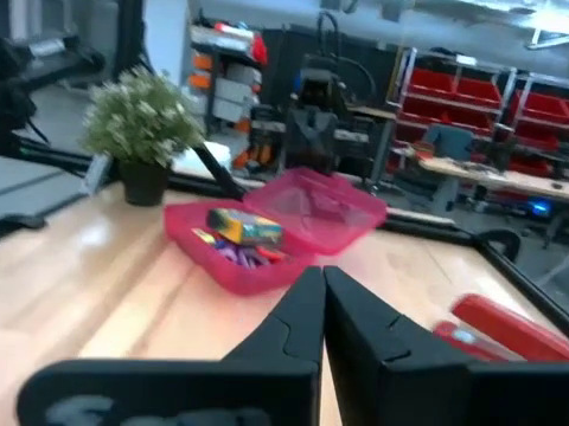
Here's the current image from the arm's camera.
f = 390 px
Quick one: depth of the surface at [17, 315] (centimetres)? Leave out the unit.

34.1

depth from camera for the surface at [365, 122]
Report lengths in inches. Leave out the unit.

22.3

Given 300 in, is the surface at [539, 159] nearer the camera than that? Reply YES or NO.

YES

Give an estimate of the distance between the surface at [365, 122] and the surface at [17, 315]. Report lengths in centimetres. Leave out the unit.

48.2

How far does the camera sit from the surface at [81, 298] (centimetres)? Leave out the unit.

38.3

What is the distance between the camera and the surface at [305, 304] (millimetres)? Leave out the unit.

79

